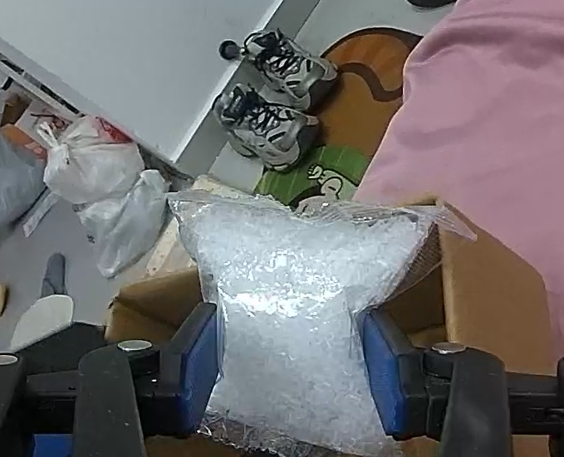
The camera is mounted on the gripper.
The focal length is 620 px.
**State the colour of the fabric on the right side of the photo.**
Pink

**Estimate how far from the lens the spot at 195,301 is. Round it.**
23 centimeters.

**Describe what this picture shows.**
A gripper with blue-padded fingers holds a clear plastic bag full of translucent white bits over an open cardboard box, with shoes, plastic bags and pink fabric around it.

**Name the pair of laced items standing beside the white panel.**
Sneakers

**At what distance from the camera does the box at 485,288 appear? Round it.**
16 centimeters.

